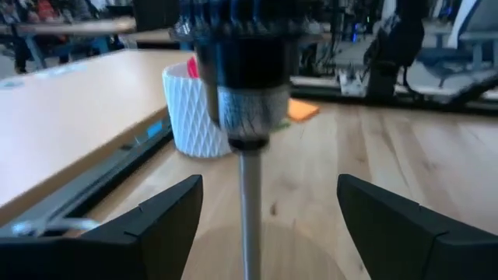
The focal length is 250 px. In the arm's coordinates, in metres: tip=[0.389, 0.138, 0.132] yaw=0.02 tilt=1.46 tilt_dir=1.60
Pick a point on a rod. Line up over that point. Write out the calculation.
Rod: pixel (249, 203)
Going straight down, the gripper lands at: (273, 186)
Error right in the image ≈ -0.012 m
Error up in the image ≈ 0.011 m (measured parallel to the ground, though from here the point appears below the landing spot)
Image right, in the arm's axes = (cos(yaw), sin(yaw)) = (cos(0.02), sin(0.02)) = (1.000, 0.020)
Image up, in the arm's axes = (-sin(yaw), cos(yaw)) = (-0.020, 1.000)
Move = error right × image right + error up × image up = -0.012 × (1.000, 0.020) + 0.011 × (-0.020, 1.000) = (-0.012, 0.011) m
New position = tip + move = (0.389, 0.138) + (-0.012, 0.011) = (0.377, 0.149) m
Distance to move = √((-0.012)² + 0.011²) = 0.016 m
Lined up before moving (within 0.02 m)? 0.016 < 0.02, so yes
